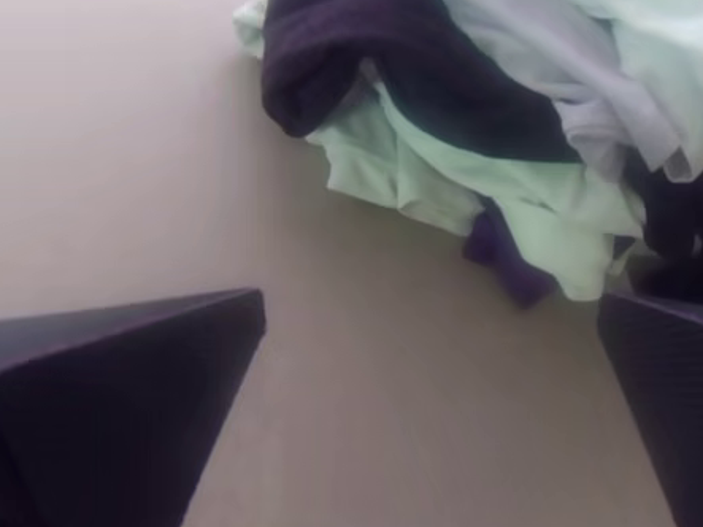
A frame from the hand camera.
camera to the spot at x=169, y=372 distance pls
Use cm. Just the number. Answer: 8.0
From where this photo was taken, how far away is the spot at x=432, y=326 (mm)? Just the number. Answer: 287
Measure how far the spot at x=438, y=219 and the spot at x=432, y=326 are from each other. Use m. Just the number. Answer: 0.062
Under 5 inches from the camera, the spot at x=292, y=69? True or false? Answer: False.
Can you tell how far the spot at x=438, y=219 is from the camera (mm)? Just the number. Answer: 306
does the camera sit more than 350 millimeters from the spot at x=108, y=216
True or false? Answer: False.
